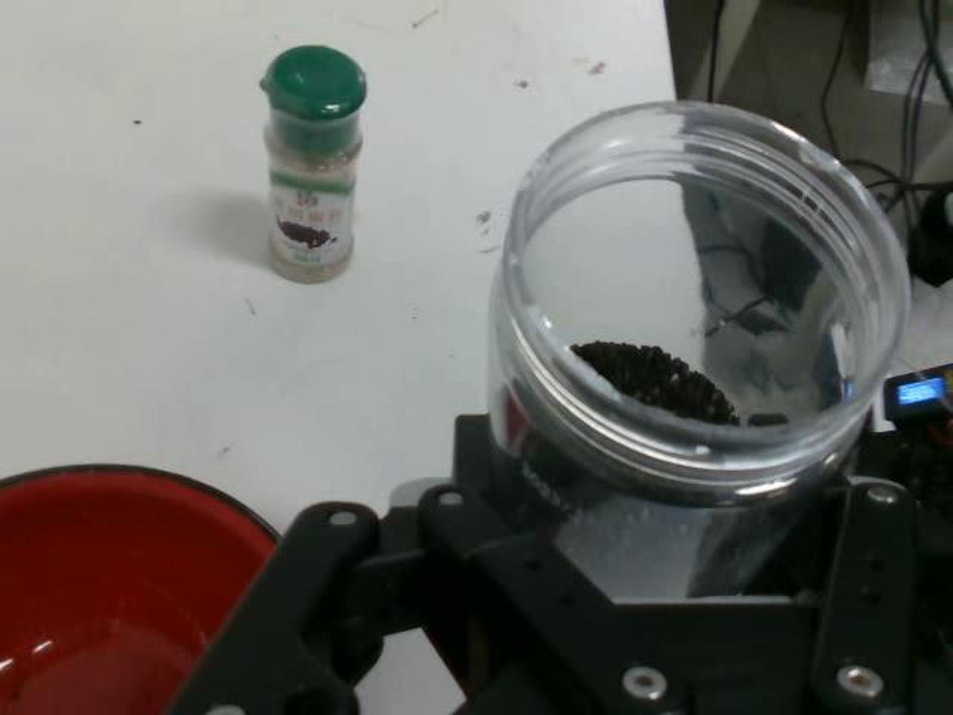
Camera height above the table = 33.7 cm
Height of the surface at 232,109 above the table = 0.0 cm
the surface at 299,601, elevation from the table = 21.8 cm
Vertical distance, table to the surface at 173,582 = 3.0 cm
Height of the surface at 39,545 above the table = 4.2 cm
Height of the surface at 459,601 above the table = 21.0 cm
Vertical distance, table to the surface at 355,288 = 0.0 cm
